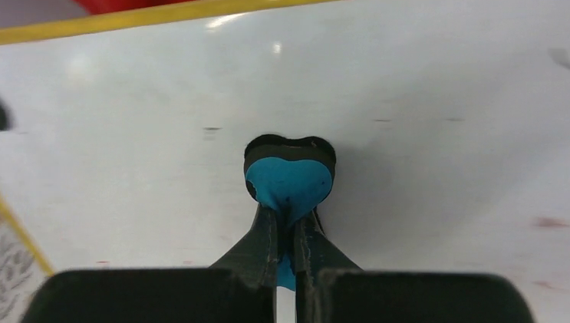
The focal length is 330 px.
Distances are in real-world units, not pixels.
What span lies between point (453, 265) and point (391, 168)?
2.59 inches

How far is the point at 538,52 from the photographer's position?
0.105m

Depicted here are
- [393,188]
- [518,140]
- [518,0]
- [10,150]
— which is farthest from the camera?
[10,150]

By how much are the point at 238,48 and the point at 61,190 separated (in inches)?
4.95

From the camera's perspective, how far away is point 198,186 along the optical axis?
15.7 cm

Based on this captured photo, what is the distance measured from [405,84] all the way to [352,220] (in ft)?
0.223

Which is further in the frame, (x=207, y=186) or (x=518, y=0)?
(x=207, y=186)

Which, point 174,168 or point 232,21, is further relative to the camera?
point 174,168

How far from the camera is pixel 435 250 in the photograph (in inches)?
6.17

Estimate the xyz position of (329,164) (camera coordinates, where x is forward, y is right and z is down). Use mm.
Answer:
(120, 16, 1)

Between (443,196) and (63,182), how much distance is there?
184 millimetres

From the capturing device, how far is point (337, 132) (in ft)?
0.433

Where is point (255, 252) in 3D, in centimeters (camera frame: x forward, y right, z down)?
(8.8, -0.8, 2.4)

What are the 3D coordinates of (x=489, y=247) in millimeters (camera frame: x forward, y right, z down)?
(151, 95, 40)

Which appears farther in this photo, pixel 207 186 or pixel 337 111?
pixel 207 186

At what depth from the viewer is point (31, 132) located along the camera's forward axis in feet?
0.509

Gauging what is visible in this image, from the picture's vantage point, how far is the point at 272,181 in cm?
12.1

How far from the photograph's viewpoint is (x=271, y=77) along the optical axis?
0.124 metres

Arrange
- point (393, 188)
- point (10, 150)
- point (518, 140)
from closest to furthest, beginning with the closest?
1. point (518, 140)
2. point (393, 188)
3. point (10, 150)

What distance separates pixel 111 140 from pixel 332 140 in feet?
0.323

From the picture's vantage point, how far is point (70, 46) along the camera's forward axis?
129 millimetres

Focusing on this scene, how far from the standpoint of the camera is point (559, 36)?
102 millimetres

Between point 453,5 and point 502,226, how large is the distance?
9.8 centimetres
